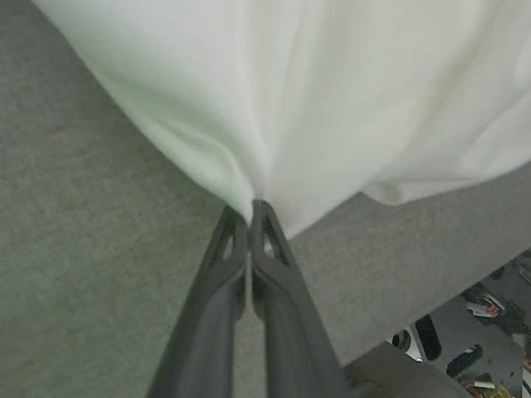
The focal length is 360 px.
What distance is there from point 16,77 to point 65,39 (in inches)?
0.67

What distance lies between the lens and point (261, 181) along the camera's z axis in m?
0.101

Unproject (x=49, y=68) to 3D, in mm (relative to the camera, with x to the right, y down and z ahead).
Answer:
(-60, -37, 94)

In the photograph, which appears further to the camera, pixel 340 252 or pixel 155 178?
pixel 340 252

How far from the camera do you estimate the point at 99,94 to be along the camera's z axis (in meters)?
0.100

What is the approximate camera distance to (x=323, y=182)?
10.9 centimetres

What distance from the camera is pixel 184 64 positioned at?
0.298 ft

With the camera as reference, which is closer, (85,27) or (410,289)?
(85,27)

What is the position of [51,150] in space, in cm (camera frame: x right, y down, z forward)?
(-6.1, -1.4, 9.8)

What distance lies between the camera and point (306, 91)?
0.352ft

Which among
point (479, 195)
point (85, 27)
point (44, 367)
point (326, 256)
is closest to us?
point (85, 27)

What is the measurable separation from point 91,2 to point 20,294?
0.085m

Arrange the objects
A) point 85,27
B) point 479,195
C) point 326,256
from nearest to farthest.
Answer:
point 85,27 → point 326,256 → point 479,195

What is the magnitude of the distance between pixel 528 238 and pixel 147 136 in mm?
192

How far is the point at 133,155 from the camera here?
106 millimetres

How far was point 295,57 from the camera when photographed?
0.351 ft

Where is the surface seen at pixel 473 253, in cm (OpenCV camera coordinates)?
(9.6, 2.6, 17.6)

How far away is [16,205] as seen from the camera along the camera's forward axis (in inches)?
3.79

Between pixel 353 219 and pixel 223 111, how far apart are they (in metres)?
0.077

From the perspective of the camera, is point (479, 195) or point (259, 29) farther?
point (479, 195)

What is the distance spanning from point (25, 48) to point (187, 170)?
0.183 ft

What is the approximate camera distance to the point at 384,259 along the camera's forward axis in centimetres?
15.7

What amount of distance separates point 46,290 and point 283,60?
0.324 feet
